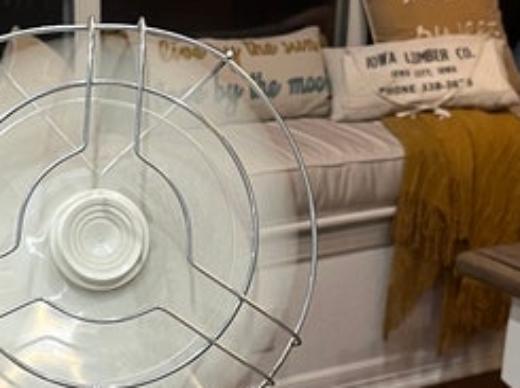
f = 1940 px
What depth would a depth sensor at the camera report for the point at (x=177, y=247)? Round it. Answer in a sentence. The estimated depth of the point at (x=177, y=247) from the camera is 1.3 m.
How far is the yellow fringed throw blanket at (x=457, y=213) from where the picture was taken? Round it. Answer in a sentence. The camera is separated from the yellow fringed throw blanket at (x=457, y=213) by 3.2 m.
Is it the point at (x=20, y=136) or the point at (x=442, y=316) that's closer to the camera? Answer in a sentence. When the point at (x=20, y=136) and the point at (x=442, y=316) are compared by distance to the camera, the closer is the point at (x=20, y=136).
